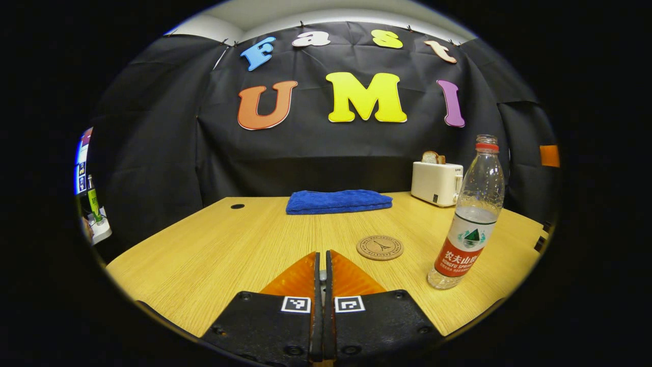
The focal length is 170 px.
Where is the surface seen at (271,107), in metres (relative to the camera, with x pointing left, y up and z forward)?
(0.243, 0.406, 0.646)

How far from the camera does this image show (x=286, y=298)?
0.066m

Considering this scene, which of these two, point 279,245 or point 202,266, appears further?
point 279,245

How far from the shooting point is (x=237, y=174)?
2.246 feet

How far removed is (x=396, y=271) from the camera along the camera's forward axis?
19.7cm

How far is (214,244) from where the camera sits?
0.269m

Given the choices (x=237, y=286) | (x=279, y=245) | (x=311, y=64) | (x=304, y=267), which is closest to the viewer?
(x=304, y=267)

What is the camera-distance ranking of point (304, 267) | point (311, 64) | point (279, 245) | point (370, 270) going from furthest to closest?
point (311, 64)
point (279, 245)
point (370, 270)
point (304, 267)

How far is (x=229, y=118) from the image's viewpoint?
653 millimetres

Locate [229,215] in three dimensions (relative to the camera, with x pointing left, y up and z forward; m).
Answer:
(0.298, -0.109, 0.448)

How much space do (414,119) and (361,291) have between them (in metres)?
0.730

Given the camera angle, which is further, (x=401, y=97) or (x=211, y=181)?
(x=211, y=181)

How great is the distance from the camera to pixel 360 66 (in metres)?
0.571

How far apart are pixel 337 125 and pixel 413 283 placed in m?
0.638

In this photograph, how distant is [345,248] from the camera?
0.911 ft

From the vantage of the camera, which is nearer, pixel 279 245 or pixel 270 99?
pixel 279 245

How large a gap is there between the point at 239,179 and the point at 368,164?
58.1 cm

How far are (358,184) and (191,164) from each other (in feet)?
2.742

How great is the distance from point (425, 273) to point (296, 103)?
2.556 ft

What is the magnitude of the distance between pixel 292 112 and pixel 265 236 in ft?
1.893

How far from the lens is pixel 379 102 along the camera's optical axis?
0.585 meters

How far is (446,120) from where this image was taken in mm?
535

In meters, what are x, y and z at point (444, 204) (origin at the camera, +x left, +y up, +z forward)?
(-0.390, -0.070, 0.419)
